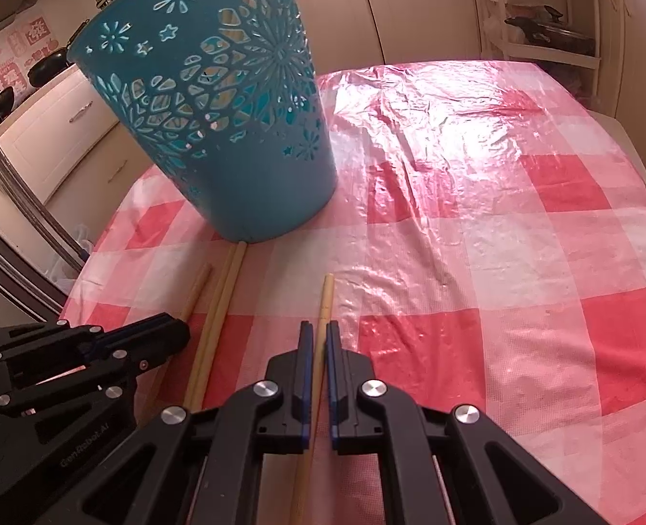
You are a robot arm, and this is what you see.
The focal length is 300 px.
The depth of the spot at [224, 346] is 145 mm.
The depth of the spot at [444, 47] is 774 mm.
The depth of the spot at [548, 336] is 97 mm.
The depth of the spot at [236, 206] is 158 mm.
The depth of the spot at [478, 156] is 174 mm.
